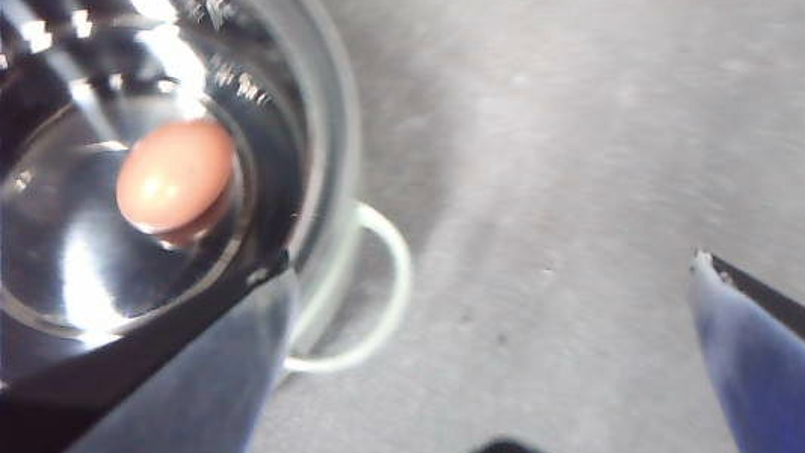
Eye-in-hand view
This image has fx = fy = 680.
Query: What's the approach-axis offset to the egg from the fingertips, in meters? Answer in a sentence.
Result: Measured along the approach axis, the fingertips are short of the egg by 0.213 m.
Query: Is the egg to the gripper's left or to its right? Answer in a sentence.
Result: For alignment with the egg, the direction of travel is left.
